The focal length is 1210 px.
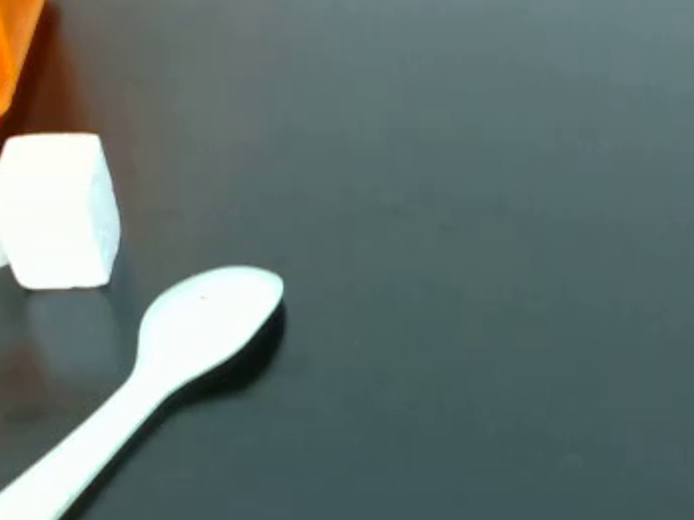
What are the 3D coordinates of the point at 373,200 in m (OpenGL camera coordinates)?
(0.009, 0.020, -0.408)

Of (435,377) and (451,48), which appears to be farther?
(451,48)

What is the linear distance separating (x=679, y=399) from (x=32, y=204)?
19.3 centimetres

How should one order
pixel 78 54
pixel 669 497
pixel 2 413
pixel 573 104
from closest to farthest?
pixel 669 497 < pixel 2 413 < pixel 573 104 < pixel 78 54

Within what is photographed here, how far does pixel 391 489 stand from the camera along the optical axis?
0.990 ft

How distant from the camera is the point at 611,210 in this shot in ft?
1.294

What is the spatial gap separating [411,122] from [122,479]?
192 millimetres

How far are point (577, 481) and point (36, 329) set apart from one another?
0.166m

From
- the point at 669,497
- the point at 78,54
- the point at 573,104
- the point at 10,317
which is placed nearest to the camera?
the point at 669,497

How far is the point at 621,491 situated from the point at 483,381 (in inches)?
2.08

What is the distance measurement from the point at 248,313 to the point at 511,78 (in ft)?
0.559

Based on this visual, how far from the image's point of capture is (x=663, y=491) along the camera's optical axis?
29.5 centimetres

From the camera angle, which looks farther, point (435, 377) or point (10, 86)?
point (10, 86)

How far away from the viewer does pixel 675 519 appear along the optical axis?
28.8 cm

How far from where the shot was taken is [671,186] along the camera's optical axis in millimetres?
404

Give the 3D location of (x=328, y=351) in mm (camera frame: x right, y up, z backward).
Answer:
(-5, -26, -346)

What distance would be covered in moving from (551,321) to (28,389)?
0.150m

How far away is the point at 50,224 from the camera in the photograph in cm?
36.6

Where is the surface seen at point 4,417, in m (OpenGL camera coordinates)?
(-0.093, -0.043, -0.332)

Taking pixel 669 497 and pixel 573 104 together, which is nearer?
pixel 669 497

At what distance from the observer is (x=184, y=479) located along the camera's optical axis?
30.9 cm

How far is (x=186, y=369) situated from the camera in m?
0.335

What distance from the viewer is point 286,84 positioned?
0.476 metres
